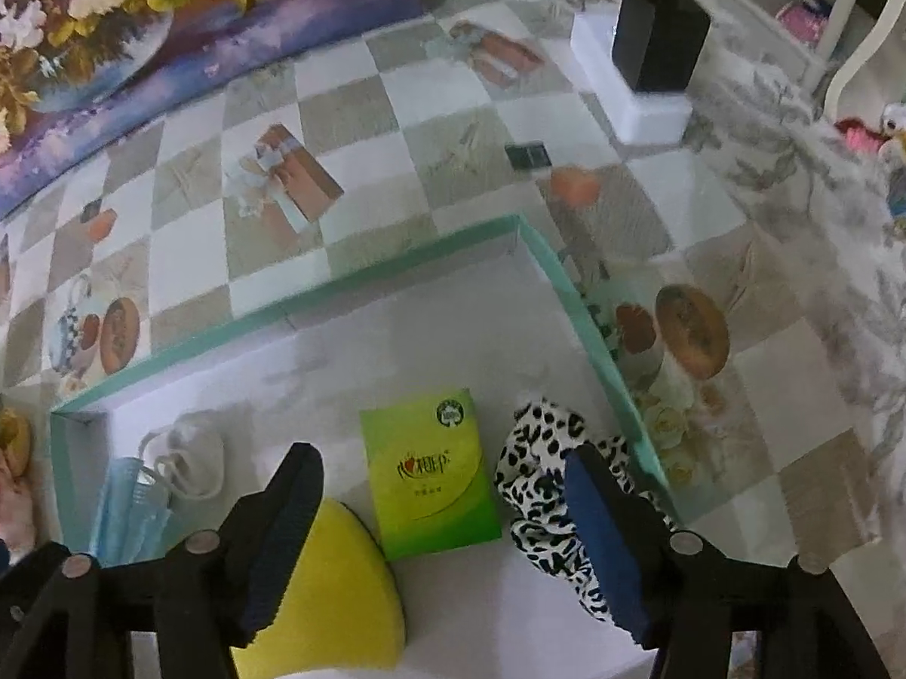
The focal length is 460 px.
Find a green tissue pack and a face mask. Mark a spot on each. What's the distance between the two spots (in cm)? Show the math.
Green tissue pack: pixel (428, 475), depth ~ 17.5 cm
Face mask: pixel (130, 513), depth ~ 15.7 cm
Offset across the image ~ 13.2 cm
Depth offset = 17.5 - 15.7 = 1.8 cm
Straight-line distance = sqrt(offset across the image**2 + depth offset**2) = sqrt(13.2**2 + 1.8**2) = 13.3 cm
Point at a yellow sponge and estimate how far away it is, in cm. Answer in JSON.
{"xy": [340, 608], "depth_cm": 15.3}
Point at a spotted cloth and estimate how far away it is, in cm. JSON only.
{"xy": [529, 475], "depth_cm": 16.2}
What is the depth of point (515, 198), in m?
0.248
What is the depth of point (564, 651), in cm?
16.3
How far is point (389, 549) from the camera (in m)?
0.168
